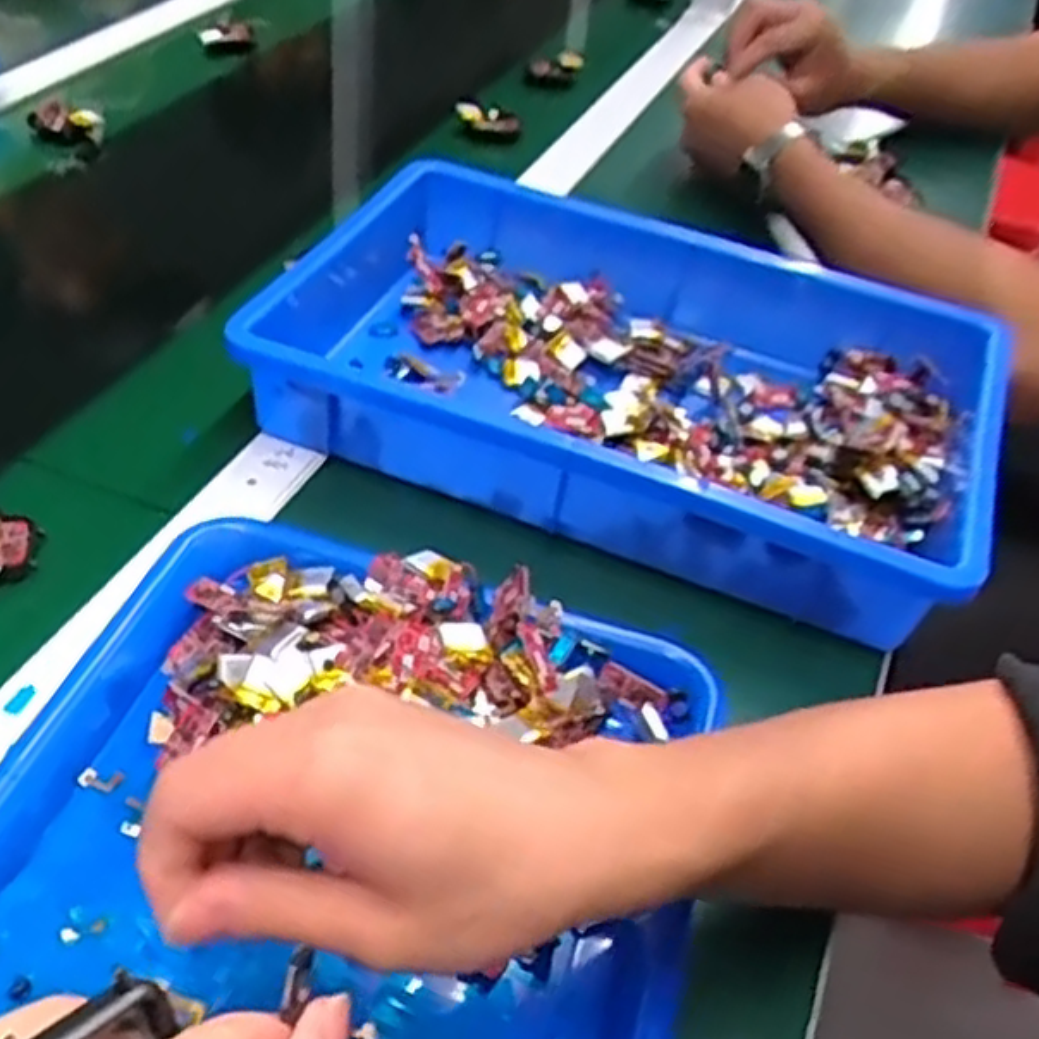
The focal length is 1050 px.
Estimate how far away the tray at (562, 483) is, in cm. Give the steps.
Opposite edges: (231, 315), (986, 567)
Actual size: about 44.6 cm
Apparent size = sqrt((986 - 231)^2 + (567 - 315)^2) = 796 px
Depth = focal length * actual size / apparent size = 1050 * 44.6 / 796 = 58.8 cm
